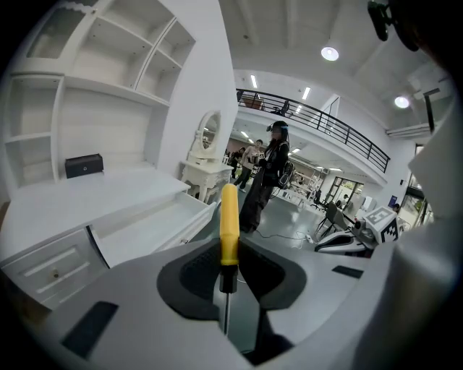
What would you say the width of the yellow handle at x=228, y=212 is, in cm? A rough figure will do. 2 cm
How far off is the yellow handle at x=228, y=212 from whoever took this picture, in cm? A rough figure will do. 12 cm
